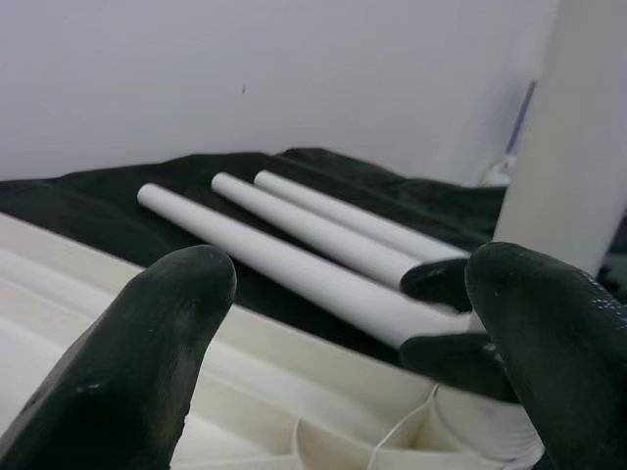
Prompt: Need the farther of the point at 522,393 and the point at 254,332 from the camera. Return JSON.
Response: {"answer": "point at 254,332"}

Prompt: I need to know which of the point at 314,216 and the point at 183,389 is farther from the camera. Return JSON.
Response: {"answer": "point at 314,216"}

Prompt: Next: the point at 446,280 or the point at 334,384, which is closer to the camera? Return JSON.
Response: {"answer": "point at 446,280"}

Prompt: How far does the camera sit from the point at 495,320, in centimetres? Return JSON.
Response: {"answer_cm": 8.8}

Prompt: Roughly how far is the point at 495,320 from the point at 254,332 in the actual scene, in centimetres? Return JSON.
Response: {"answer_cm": 18.6}

